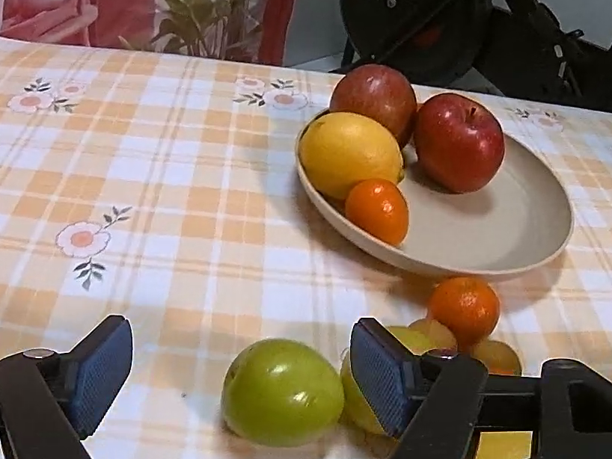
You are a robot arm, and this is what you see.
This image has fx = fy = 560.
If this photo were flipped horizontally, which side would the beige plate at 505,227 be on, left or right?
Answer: left
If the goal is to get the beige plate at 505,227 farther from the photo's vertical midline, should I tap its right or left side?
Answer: left
